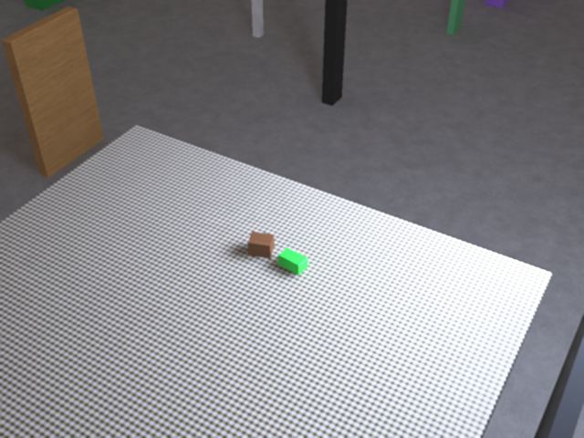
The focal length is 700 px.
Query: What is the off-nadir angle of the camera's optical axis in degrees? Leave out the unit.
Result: 50
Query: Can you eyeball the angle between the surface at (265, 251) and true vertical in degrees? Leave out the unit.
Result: 0
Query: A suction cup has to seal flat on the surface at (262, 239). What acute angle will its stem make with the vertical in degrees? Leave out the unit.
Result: 1
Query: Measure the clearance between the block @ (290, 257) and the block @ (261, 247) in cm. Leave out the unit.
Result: 2
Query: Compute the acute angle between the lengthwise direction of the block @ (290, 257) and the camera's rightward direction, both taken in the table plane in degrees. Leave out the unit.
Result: 37
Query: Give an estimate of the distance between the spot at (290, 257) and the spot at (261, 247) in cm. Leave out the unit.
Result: 5
